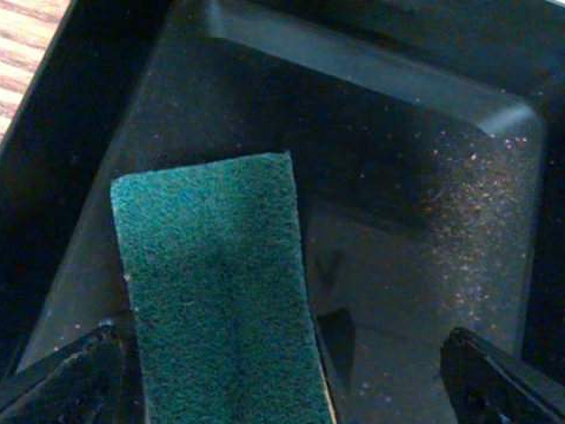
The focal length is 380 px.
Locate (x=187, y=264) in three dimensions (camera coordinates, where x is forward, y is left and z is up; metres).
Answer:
(0.126, 0.031, -0.017)

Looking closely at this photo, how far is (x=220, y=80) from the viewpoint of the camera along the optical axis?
15.2 centimetres

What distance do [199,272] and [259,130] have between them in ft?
0.20

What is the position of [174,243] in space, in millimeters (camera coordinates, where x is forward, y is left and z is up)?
(126, 36, -10)

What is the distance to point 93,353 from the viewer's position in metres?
0.08

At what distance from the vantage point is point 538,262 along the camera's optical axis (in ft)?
0.50

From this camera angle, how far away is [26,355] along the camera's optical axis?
12.3 cm

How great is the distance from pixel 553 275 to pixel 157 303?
0.14 metres

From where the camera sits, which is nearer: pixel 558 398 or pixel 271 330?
pixel 558 398

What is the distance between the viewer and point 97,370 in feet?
0.28

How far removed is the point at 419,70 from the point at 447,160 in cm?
4.2

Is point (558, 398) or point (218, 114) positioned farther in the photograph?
point (218, 114)

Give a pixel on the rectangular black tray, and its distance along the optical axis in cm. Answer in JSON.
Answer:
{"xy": [433, 177], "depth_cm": 15.7}

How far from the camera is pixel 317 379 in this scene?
12.4cm

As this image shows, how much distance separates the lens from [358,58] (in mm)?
163

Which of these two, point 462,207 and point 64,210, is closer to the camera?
point 64,210

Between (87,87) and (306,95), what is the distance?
0.263ft

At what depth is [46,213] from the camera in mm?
117
